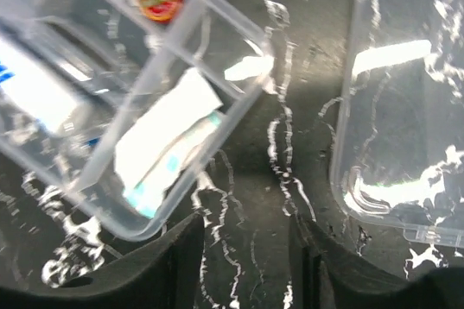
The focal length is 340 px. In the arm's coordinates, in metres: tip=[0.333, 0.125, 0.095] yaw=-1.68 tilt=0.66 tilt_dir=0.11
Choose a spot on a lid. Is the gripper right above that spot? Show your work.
Lid: pixel (437, 156)
Going straight down, the gripper lands at: (268, 178)
Gap right in the picture ≈ 0.106 m
Gap up in the picture ≈ 0.019 m
Picture right, in the arm's axes = (cos(yaw), sin(yaw)) = (cos(-1.68), sin(-1.68)) = (-0.109, -0.994)
Picture up, in the arm's axes = (-sin(yaw), cos(yaw)) = (0.994, -0.109)
Move = gap right * picture right + gap up * picture up = 0.106 * (-0.109, -0.994) + 0.019 * (0.994, -0.109) = (0.007, -0.107) m
Goal = tip + move = (0.333, 0.125) + (0.007, -0.107) = (0.340, 0.018) m
Length of the move = sqrt(0.007^2 + (-0.107)^2) = 0.107 m
Lined up (within 0.02 m)? 0.107 >= 0.02, so no
